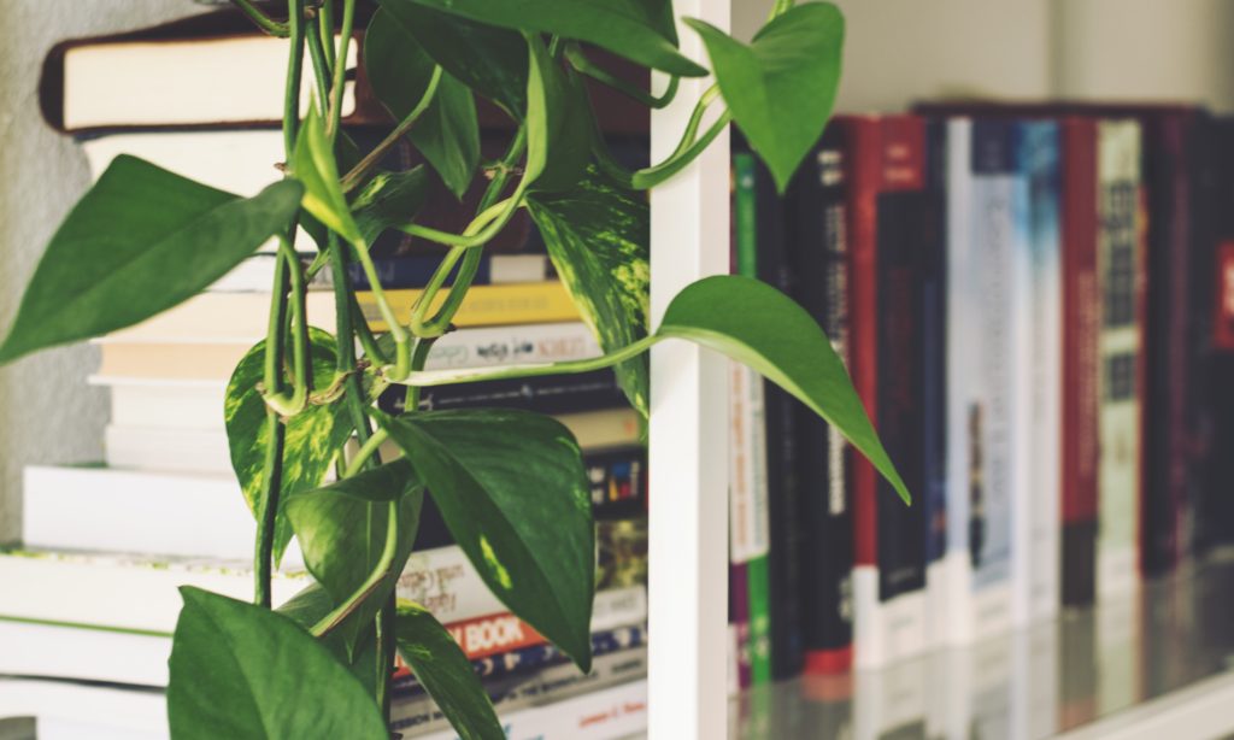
Prompt: Give me the range from the camera to the book spine at (868, 194).
[A] 85.9 cm
[B] 187.4 cm
[C] 408.9 cm
Response: A

Prompt: Which is at a greater distance from the camera, the black book spine at (811, 430) or point (242, 329)?
[A] point (242, 329)
[B] the black book spine at (811, 430)
Response: B

Prompt: Straight-line distance, the green book spine at (756, 438) to the white book spine at (958, 377)?
[A] 26.0 cm
[B] 17.1 cm
[C] 11.2 cm
Response: C

Prompt: Give me the range from the camera to the green book spine at (756, 438).
[A] 57.9 cm
[B] 82.4 cm
Response: B

Prompt: depth of the white book spine at (958, 377)
[A] 56.7 cm
[B] 89.4 cm
Response: B

Prompt: Distance, the red book spine at (1080, 359) to the book spine at (868, 194)?
[A] 14.9 cm
[B] 6.8 cm
Response: A

Prompt: i need the depth for the red book spine at (1080, 359)
[A] 277.6 cm
[B] 94.8 cm
[C] 135.6 cm
[D] 194.0 cm
Response: B

